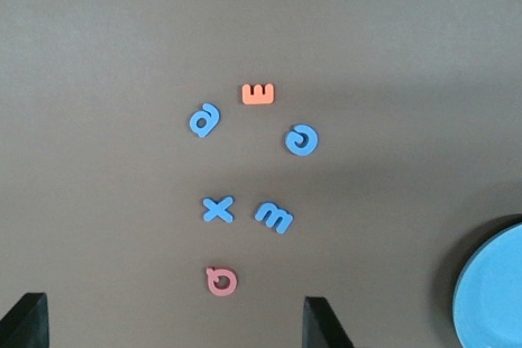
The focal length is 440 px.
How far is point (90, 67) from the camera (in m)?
0.453
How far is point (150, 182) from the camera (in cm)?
47.5
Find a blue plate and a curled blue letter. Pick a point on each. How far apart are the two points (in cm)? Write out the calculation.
Blue plate: at (507, 285), depth ≈ 49.1 cm
Curled blue letter: at (205, 119), depth ≈ 45.7 cm
Difference across the image ≈ 39.1 cm
Depth difference = 49.1 - 45.7 = 3.4 cm
Total distance = √(difference across the image² + depth difference²) = √(39.1² + 3.4²) = 39.2 cm
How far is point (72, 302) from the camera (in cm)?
50.2
